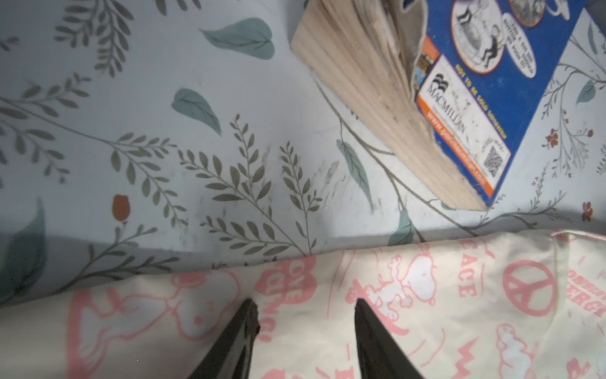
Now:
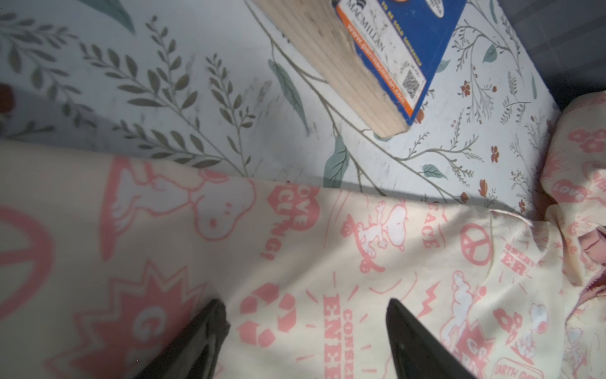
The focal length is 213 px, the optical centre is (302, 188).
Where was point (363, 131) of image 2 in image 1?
[429, 201]
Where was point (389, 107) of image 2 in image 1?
[466, 189]
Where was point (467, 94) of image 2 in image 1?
[554, 144]
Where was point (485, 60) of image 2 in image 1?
[579, 100]
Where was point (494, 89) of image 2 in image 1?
[590, 133]
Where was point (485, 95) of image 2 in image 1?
[578, 142]
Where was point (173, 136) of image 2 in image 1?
[248, 227]
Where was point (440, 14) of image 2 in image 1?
[532, 74]
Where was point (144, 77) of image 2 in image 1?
[227, 173]
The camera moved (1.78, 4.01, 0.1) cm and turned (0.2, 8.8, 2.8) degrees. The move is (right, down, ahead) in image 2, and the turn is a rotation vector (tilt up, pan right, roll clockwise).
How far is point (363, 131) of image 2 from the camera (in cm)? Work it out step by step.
Match in image 1: (429, 201)
Lens distortion: small
Corrected for the turn = (429, 201) rotated by (-0.2, -8.8, -2.8) degrees = (389, 196)
Disparity in y = 196 − 131 = 65 px
Pixels from centre = 196 − 188 = 8 px
Depth = (focal length × move down − pixels from centre × move ahead) / disparity = (213 × 4.01 − 8 × 0.1) / 65 = (854.13 − 0.8) / 65 = 853.33 / 65 = 13.1 cm
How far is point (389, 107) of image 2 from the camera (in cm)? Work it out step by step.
Match in image 1: (466, 189)
Lens distortion: small
Corrected for the turn = (466, 189) rotated by (-0.2, -8.8, -2.8) degrees = (419, 183)
Disparity in y = 183 − 107 = 76 px
Pixels from centre = 183 − 188 = -5 px
Depth = (focal length × move down − pixels from centre × move ahead) / disparity = (213 × 4.01 − (-5) × 0.1) / 76 = (854.13 − (-0.5)) / 76 = 854.63 / 76 = 11.2 cm
